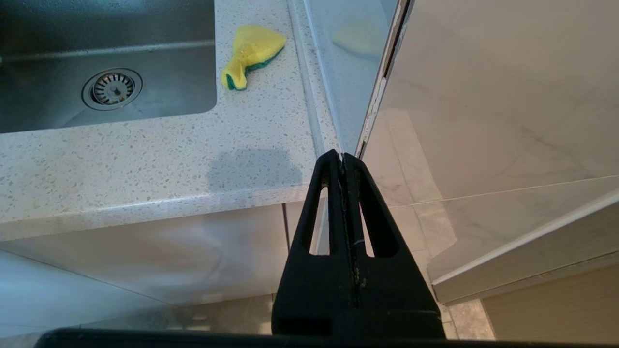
The speckled counter at <145, 154> and point <228, 90>: distance?
a: 113mm b: 27mm c: 55mm
a
Point <415, 18> and point <508, 23>: distance?
a: 47mm b: 26mm c: 83mm
a
Determine the distance from point <367, 51> to point <67, 37>.
a: 1123mm b: 731mm
b
From the camera, how far is the speckled counter at <145, 154>?
a: 310mm b: 215mm
a
What depth would a depth sensor at the camera report for point <508, 23>?
a: 15mm b: 68mm c: 144mm d: 32mm
c
